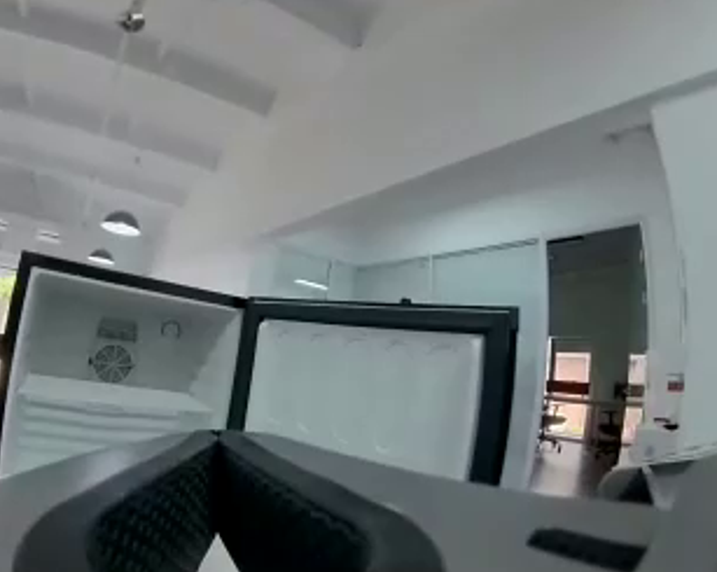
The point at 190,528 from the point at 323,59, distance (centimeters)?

Close to 369.2cm.

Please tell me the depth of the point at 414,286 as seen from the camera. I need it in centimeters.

About 466.7cm from the camera.

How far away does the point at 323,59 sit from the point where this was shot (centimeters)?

Its depth is about 303.6cm.

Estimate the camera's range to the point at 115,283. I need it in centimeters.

45.1cm or so.

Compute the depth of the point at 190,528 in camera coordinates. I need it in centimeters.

That's 8.1cm.

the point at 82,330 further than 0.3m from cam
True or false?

true

